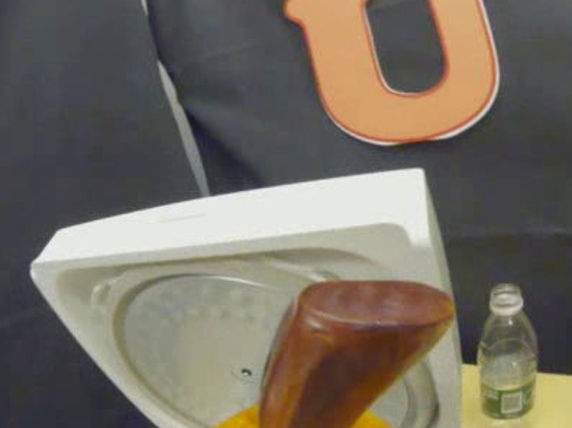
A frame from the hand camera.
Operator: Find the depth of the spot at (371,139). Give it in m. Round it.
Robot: Close to 0.65 metres.
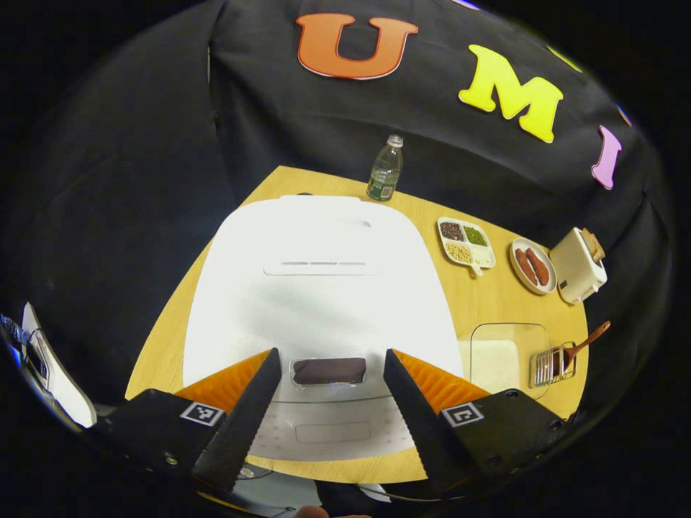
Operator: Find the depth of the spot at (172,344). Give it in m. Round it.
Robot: Close to 0.25 metres.
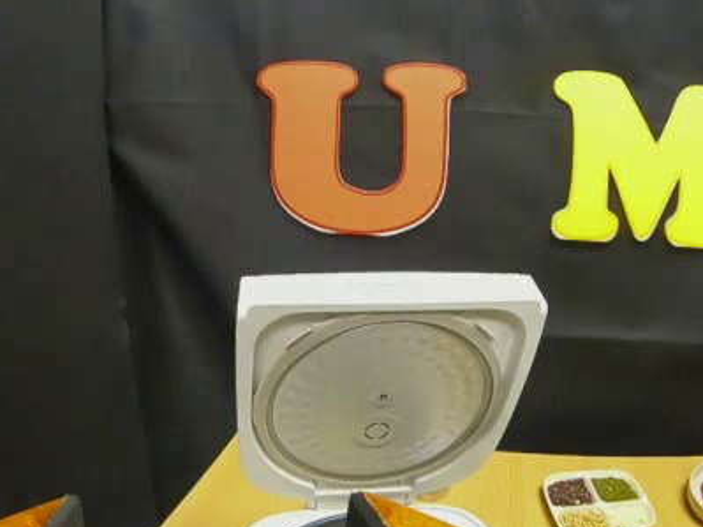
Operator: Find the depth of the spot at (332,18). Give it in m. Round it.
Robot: Close to 0.78 metres.
